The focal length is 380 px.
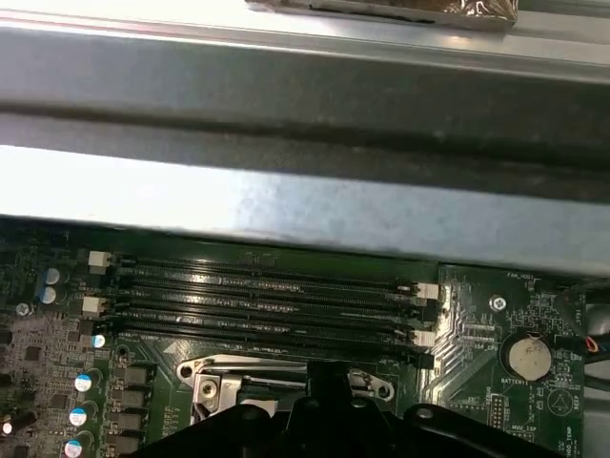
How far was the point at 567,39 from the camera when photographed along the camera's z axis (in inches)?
8.79

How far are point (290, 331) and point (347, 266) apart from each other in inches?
1.62

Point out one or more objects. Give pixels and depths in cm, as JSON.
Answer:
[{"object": "green circuit board", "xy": [477, 334], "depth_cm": 18.1}, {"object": "round silver coin battery", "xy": [526, 356], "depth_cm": 17.4}]

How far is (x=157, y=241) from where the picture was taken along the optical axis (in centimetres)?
18.4

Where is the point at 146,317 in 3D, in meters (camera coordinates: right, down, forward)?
(-0.075, 0.040, 0.180)

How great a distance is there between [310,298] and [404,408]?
6.8 cm

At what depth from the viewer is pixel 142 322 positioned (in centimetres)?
17.9

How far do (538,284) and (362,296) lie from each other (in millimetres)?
87

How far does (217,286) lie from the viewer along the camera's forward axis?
0.182 meters

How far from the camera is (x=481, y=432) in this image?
0.309 feet

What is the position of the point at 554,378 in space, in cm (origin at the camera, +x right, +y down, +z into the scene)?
(12.1, 7.0, 17.9)

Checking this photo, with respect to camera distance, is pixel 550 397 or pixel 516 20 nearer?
pixel 550 397

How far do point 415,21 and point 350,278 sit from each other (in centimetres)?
15.7

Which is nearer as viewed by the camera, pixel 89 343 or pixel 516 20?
pixel 89 343

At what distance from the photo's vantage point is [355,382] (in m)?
0.174

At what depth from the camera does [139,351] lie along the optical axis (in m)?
0.179

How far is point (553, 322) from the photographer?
0.182 metres
